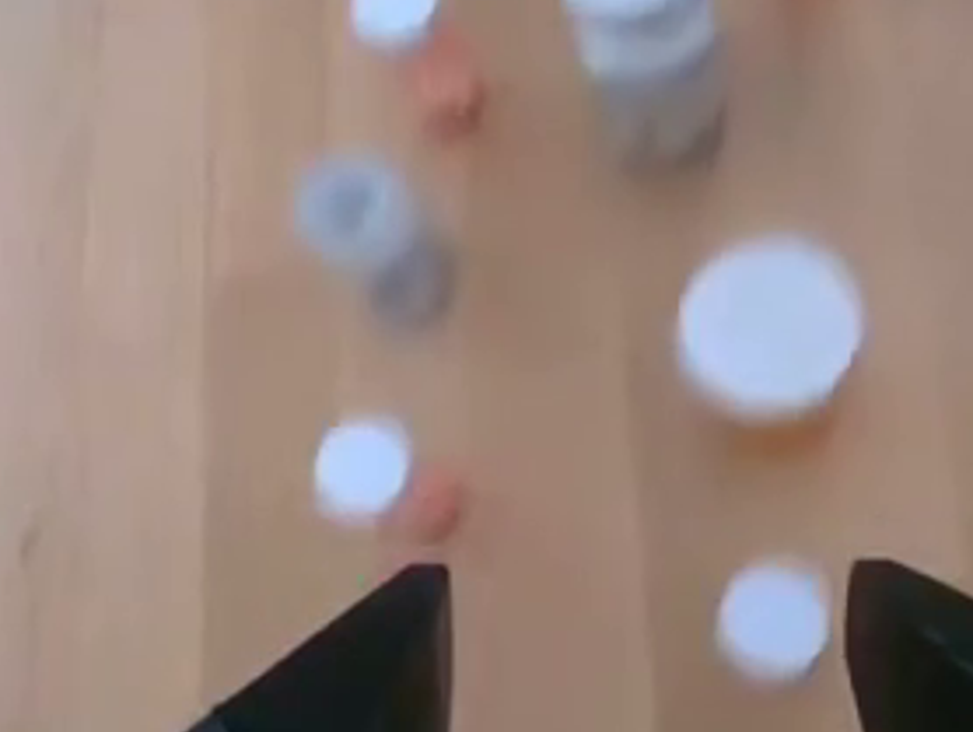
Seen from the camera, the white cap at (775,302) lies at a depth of two hundred eighty-three millimetres.
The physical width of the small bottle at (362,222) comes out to twenty-nine millimetres.
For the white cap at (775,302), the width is forty-five millimetres.
